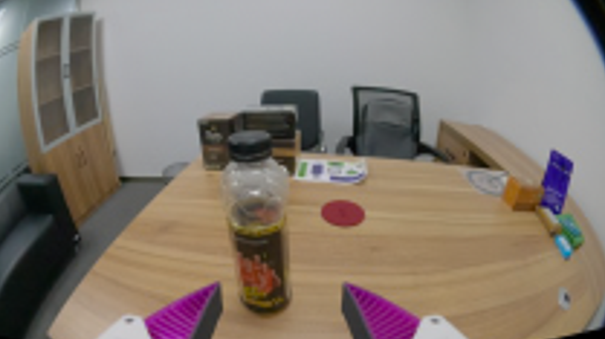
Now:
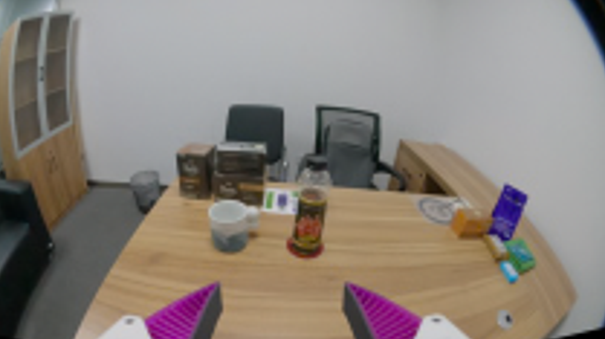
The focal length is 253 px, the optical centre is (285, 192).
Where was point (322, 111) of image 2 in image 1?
[358, 91]
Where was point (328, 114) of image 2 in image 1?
[364, 94]
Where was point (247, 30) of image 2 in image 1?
[274, 16]
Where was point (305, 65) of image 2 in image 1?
[337, 47]
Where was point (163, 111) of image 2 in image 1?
[194, 102]
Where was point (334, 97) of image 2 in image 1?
[367, 79]
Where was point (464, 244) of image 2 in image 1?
[518, 216]
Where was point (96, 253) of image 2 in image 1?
hidden
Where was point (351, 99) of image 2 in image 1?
[387, 81]
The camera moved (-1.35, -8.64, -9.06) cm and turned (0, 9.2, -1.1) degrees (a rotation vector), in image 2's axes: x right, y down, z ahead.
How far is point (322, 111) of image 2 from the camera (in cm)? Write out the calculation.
In image 1: (358, 91)
Lens distortion: too large to triangulate
Estimated depth ≈ 150.9 cm
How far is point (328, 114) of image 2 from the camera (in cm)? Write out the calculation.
In image 1: (364, 94)
Lens distortion: too large to triangulate
Estimated depth ≈ 151.4 cm
